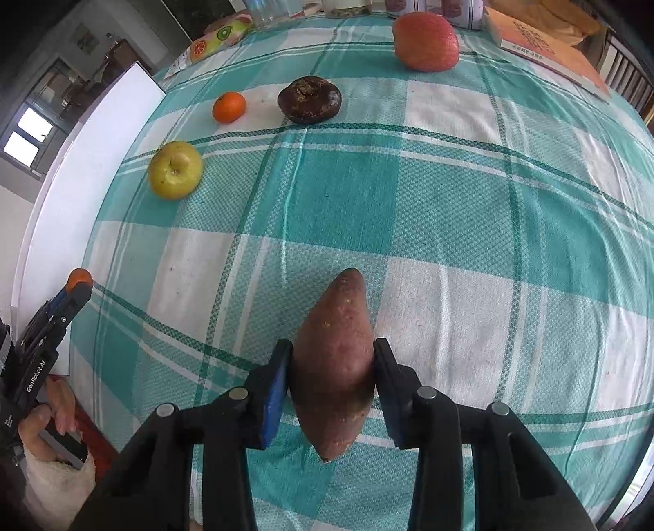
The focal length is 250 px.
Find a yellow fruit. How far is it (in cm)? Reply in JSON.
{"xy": [175, 166], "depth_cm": 14.8}
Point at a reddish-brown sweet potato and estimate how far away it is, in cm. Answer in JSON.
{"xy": [332, 384], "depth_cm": 9.5}
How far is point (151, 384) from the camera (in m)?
0.150
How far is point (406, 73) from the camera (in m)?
0.167
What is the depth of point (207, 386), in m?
0.140
